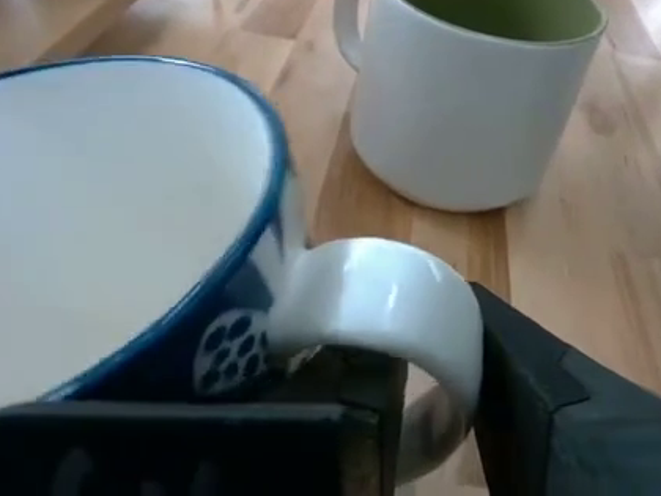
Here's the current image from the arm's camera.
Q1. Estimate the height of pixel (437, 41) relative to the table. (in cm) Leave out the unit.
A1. 8.4

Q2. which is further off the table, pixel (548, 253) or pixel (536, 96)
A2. pixel (536, 96)

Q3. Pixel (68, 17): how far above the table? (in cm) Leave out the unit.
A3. 4.6

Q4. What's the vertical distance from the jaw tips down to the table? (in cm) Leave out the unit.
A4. 7.8

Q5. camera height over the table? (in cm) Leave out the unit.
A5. 16.8

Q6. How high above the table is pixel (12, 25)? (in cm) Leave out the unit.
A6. 4.6

